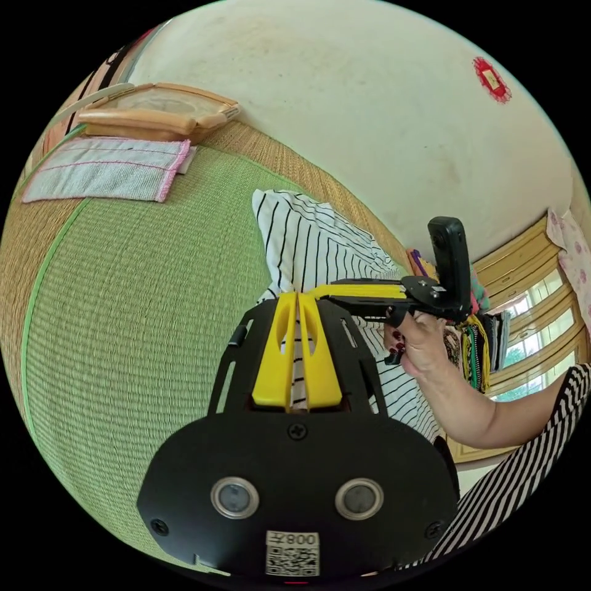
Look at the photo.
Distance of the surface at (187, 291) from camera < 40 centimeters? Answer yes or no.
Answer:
Yes
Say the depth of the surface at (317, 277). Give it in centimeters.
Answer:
About 40.0 centimeters
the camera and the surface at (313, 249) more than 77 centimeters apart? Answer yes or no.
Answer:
No
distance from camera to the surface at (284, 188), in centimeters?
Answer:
About 47.6 centimeters
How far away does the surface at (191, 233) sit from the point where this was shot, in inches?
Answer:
About 9.6 inches
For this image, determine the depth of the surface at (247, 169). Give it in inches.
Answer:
About 15.8 inches
